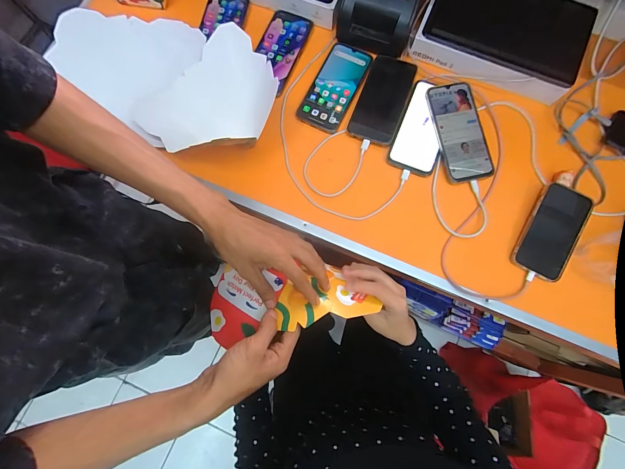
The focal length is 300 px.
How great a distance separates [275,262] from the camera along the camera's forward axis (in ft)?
1.09

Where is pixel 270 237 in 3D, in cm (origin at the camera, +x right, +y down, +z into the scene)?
(-4.8, 0.4, 33.9)

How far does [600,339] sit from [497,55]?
47.6cm

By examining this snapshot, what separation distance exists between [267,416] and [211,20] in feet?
2.42

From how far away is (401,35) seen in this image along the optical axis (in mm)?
529

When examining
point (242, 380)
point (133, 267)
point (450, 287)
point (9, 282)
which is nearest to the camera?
point (9, 282)

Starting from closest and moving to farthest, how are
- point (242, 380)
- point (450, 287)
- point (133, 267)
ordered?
point (242, 380) < point (133, 267) < point (450, 287)

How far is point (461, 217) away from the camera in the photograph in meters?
0.49

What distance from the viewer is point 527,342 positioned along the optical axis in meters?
0.94

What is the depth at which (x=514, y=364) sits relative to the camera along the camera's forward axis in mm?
1259

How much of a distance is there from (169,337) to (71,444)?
0.19m

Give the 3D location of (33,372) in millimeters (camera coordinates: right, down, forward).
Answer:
(-227, 112, 244)

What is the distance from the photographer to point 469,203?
1.618 feet

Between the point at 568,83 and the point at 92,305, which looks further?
the point at 568,83

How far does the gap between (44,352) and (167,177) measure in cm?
18.7

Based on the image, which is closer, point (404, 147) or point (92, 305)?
point (92, 305)

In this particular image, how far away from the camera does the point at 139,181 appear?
0.30 meters

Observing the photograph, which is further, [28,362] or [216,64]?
[216,64]

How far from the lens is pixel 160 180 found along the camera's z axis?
1.002ft

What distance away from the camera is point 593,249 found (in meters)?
0.45

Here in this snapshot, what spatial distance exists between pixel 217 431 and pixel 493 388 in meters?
1.05

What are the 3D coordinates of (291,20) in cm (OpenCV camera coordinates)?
(-4.1, -41.6, 58.2)

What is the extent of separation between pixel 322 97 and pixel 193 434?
1.41m
